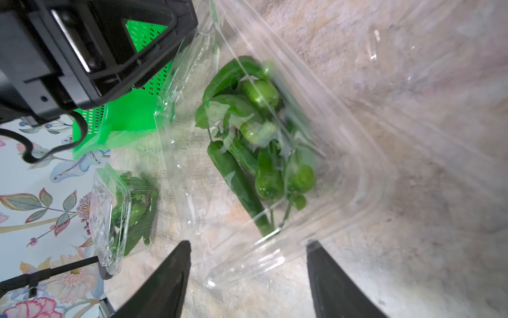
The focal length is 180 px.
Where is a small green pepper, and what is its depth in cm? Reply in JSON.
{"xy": [230, 81], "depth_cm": 15.2}
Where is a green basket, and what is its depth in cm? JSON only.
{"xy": [119, 122], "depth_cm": 25.7}
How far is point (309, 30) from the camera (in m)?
0.152
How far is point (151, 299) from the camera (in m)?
0.060
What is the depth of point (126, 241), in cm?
28.1
